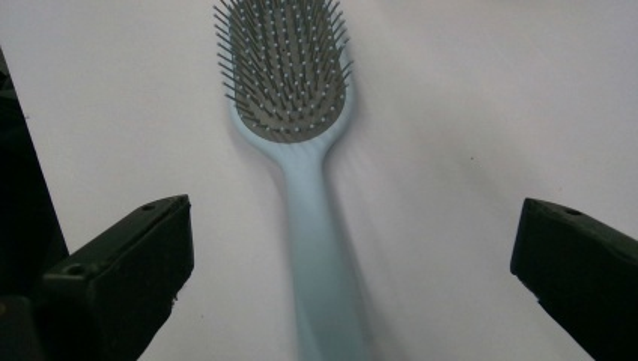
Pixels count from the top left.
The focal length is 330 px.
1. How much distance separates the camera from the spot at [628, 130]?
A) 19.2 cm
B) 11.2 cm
A
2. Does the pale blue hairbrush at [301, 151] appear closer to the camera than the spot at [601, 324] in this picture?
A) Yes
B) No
B
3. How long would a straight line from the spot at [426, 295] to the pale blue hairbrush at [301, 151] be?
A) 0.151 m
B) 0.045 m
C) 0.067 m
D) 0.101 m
D
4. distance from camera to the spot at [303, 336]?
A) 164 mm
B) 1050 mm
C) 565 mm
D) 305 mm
A
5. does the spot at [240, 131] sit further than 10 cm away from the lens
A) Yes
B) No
A
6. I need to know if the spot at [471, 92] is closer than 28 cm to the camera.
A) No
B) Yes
B
